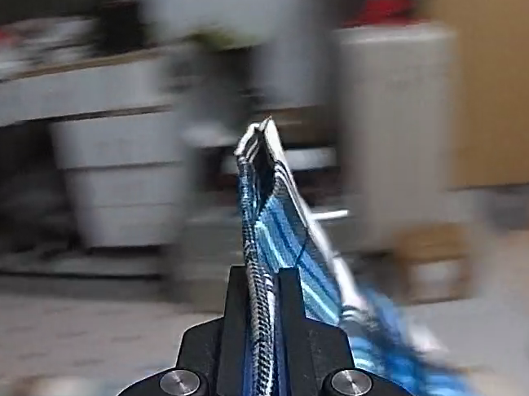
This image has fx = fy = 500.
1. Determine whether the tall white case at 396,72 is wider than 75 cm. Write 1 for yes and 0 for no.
0
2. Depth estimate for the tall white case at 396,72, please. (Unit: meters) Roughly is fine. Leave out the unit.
1.35
